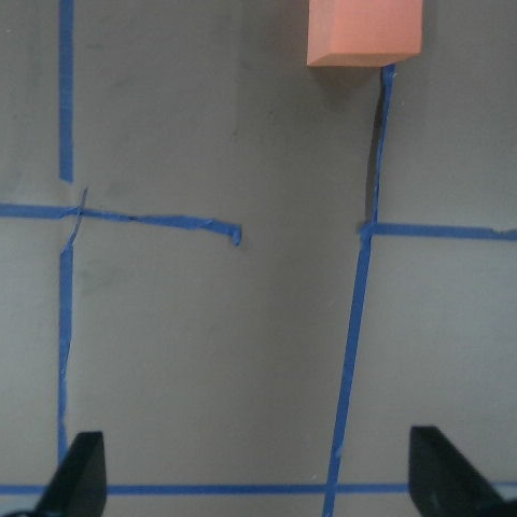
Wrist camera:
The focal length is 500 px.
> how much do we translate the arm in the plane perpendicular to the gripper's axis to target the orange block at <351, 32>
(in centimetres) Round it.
7 centimetres right, then 18 centimetres up
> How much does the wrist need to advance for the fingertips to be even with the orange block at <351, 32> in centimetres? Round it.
17 centimetres
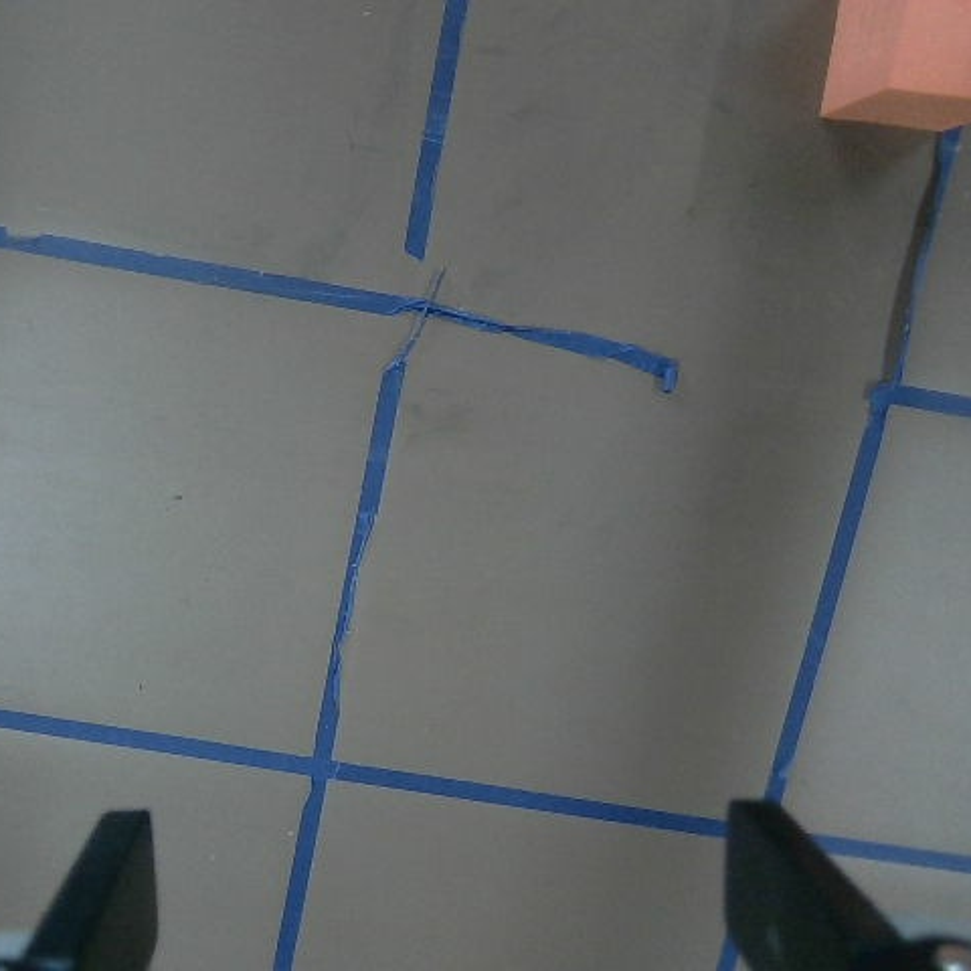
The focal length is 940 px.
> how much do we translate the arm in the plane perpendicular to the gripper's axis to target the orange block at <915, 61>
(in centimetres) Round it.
21 centimetres right, then 21 centimetres up
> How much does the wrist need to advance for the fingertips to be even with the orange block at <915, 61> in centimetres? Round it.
24 centimetres
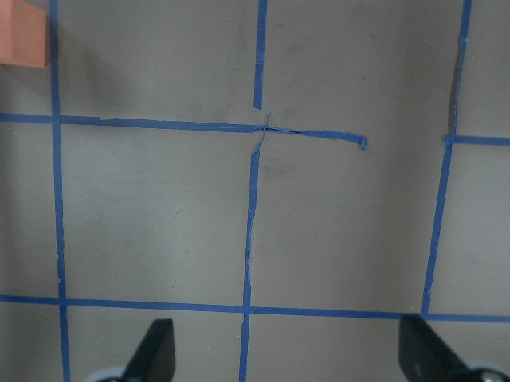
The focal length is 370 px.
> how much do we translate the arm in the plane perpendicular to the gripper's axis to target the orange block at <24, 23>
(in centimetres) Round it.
26 centimetres left, then 21 centimetres up
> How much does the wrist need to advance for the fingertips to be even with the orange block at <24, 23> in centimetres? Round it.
25 centimetres
